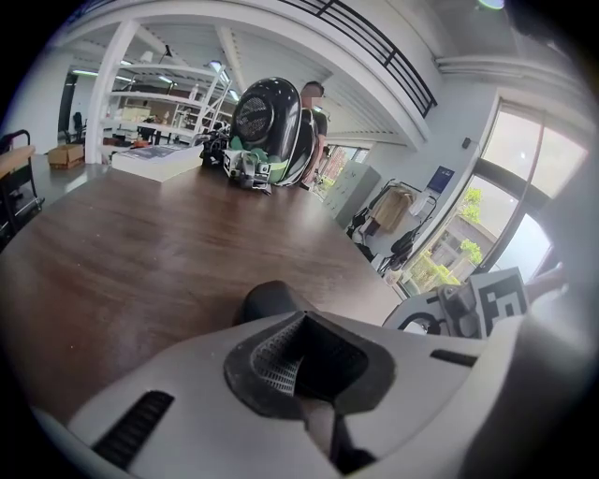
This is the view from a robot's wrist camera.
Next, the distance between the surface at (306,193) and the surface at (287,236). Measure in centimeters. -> 63.4 centimeters
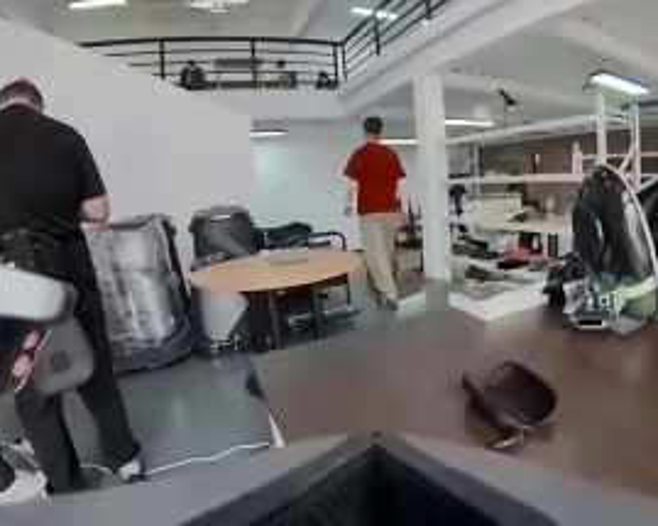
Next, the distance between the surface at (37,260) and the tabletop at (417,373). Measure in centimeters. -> 123.7 centimeters
